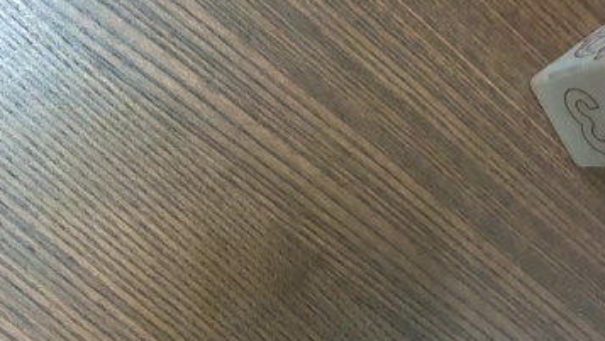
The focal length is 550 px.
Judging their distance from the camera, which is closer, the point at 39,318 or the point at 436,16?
the point at 39,318

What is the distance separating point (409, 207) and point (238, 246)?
49 mm

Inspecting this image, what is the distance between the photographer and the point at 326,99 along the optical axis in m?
0.152

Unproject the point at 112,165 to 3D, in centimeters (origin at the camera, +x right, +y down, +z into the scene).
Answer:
(-4.9, -0.1, 13.9)

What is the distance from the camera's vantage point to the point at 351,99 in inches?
6.06

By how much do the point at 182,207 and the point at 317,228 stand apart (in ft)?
0.122

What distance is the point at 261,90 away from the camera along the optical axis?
0.148 m

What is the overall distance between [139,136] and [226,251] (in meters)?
0.038

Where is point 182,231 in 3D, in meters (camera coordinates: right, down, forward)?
(-0.032, 0.016, 0.142)

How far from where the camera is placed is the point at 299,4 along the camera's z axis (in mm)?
151

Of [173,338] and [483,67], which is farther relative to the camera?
[483,67]

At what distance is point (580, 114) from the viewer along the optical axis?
15.5 cm

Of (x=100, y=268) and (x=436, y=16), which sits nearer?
(x=100, y=268)

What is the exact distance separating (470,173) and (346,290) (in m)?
0.049

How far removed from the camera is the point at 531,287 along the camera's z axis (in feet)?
0.543

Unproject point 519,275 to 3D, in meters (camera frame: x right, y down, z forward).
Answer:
(0.063, 0.031, 0.165)

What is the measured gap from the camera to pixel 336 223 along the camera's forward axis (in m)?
0.152

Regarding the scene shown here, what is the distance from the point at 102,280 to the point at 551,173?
0.429 feet

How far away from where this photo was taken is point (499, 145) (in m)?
0.164

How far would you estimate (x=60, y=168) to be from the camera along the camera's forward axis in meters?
0.136

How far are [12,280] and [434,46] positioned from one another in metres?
0.129
